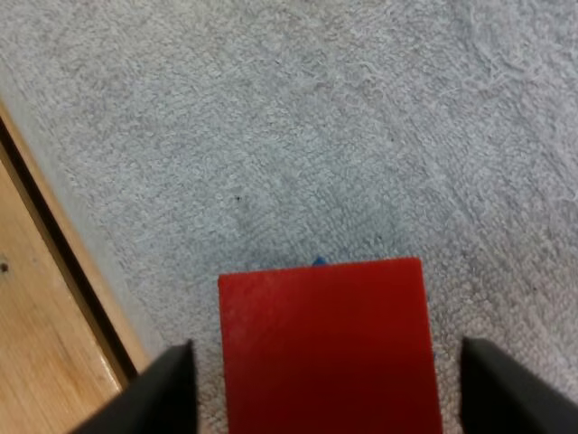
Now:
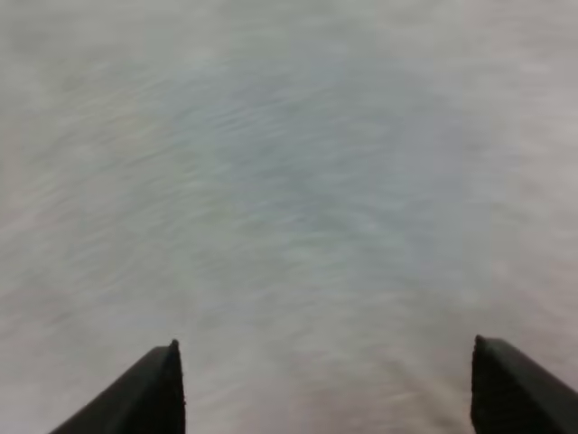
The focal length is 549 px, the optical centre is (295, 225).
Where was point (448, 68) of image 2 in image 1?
out of view
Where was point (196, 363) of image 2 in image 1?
[434, 35]
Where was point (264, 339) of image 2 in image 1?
[548, 25]
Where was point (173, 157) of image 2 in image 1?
out of view
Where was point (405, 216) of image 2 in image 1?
out of view
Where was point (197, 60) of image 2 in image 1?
out of view
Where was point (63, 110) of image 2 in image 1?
out of view
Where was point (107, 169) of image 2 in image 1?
out of view
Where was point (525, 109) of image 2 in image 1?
out of view
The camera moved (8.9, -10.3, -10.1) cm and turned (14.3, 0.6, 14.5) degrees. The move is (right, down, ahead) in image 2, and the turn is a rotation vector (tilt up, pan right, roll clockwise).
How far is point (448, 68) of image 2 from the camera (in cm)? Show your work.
In image 1: out of view, so can't triangulate
Estimated depth ≈ 36.2 cm
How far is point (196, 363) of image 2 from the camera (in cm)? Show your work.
In image 1: (434, 35)
Lens distortion: small
Corrected for the turn = (434, 35) rotated by (-14.3, -0.6, -14.5) degrees = (388, 152)
Shift in y = 152 - 363 = -211 px
Pixels from centre = 152 - 225 = -73 px
Depth = (focal length · move down - pixels from centre · move ahead) / shift = (549 · (-10.3) - (-73) · (-10.1)) / (-211) = (-5654.7 - 737.3) / (-211) = -6392 / (-211) = 30.3 cm
